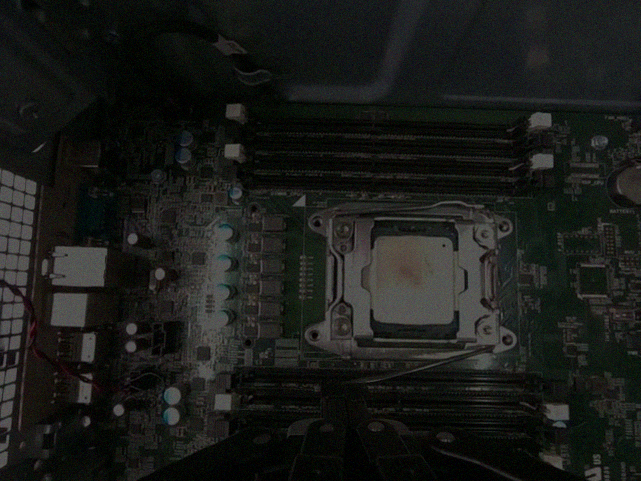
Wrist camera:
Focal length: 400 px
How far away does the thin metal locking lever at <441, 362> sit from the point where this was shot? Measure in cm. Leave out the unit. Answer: 19.0
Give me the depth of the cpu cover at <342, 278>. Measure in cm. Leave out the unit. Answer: 19.1
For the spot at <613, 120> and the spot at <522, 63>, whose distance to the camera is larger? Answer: spot at <613, 120>
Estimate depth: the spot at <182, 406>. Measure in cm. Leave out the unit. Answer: 18.8
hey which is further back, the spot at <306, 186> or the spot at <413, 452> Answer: spot at <306, 186>
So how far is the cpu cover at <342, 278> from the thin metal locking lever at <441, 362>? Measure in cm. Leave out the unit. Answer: 6.2
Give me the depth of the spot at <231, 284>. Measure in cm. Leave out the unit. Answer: 19.5
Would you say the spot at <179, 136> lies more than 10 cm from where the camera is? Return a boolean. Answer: True
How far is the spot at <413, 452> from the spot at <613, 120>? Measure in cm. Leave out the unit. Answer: 21.0
